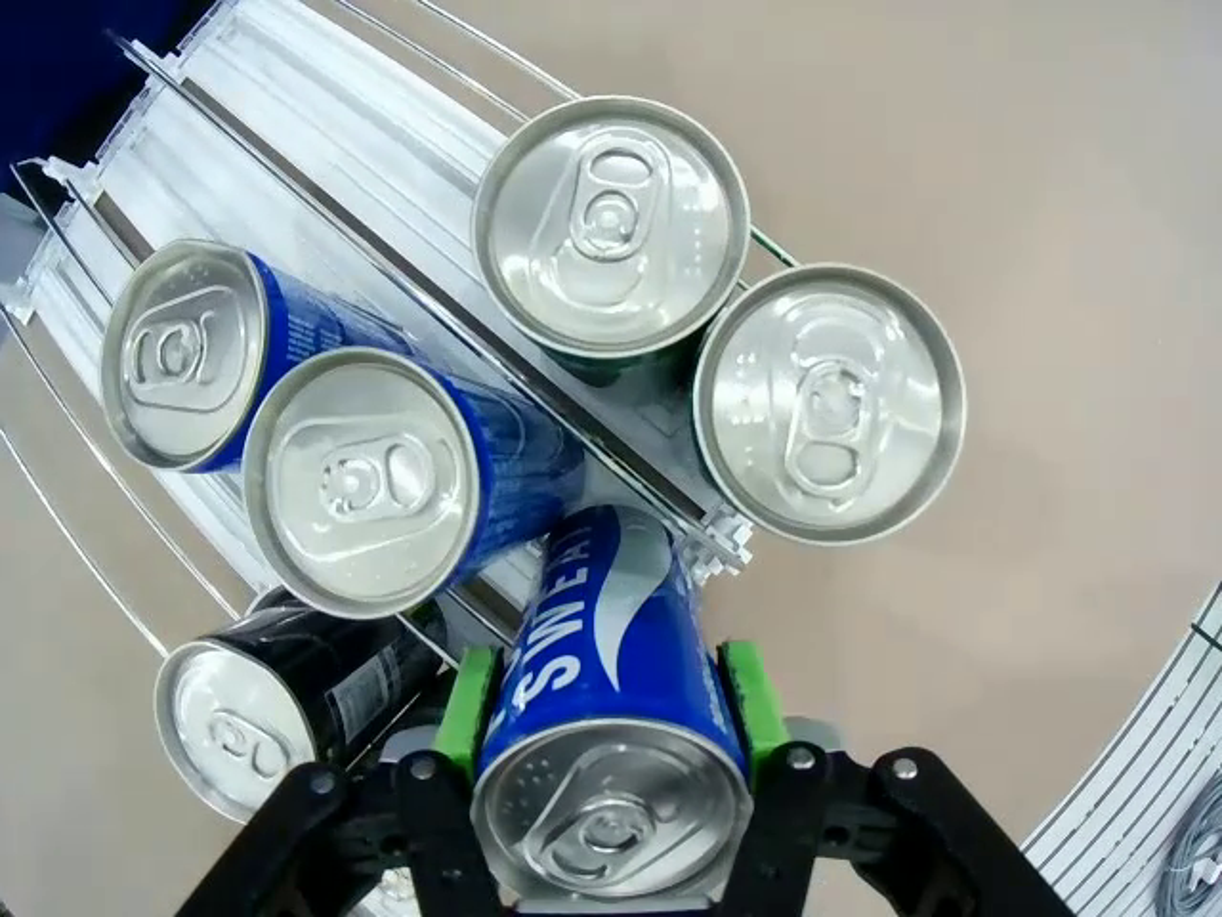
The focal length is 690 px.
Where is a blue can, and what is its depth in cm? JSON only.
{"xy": [608, 765], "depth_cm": 10.0}
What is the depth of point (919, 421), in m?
0.122
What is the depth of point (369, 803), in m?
0.095
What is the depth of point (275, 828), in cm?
8.4
